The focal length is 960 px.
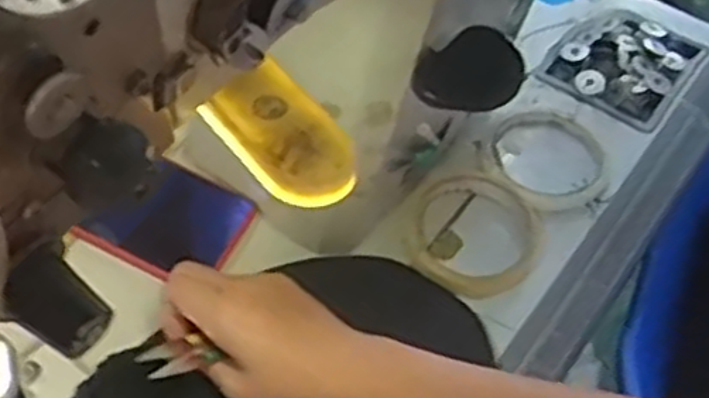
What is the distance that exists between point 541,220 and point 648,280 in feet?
0.482

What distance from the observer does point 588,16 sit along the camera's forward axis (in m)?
0.799

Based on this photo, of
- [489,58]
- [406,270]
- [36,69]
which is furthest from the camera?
[406,270]

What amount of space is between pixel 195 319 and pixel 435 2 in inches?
8.52

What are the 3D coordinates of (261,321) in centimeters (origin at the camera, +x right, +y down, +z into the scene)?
(-5.0, 6.6, 51.7)

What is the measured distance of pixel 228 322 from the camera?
0.515 metres

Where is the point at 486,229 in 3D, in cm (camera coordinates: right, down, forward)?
(9.1, 2.1, 66.5)

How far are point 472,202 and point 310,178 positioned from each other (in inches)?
14.60

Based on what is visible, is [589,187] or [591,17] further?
[591,17]

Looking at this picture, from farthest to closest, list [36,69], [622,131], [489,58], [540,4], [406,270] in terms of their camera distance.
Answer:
[540,4]
[622,131]
[406,270]
[489,58]
[36,69]

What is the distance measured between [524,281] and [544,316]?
2.6 cm

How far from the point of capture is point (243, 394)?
526 mm

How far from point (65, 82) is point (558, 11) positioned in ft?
2.159

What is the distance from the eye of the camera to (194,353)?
528 millimetres

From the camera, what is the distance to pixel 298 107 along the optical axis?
33.6 centimetres

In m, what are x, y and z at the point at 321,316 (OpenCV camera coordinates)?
(-0.019, 0.067, 0.542)

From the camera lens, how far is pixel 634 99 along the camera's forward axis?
2.429 feet

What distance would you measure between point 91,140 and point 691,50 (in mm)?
649

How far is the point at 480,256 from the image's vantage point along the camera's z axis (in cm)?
65.7

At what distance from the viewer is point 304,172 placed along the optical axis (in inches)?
12.44

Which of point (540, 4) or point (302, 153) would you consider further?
point (540, 4)

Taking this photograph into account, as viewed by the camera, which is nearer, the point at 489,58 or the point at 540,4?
the point at 489,58

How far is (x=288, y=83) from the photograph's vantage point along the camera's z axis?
0.343 meters
